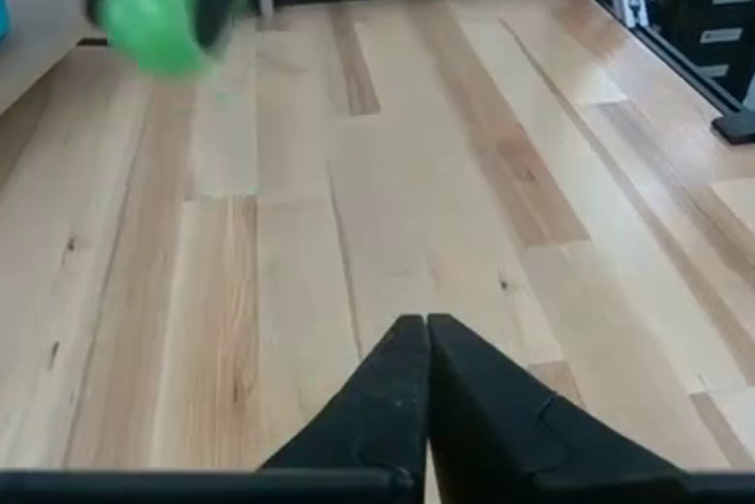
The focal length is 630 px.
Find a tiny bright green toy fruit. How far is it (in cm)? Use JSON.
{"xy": [148, 2], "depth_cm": 23.5}
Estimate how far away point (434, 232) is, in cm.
34.5
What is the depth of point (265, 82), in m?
0.484
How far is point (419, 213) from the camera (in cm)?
35.9
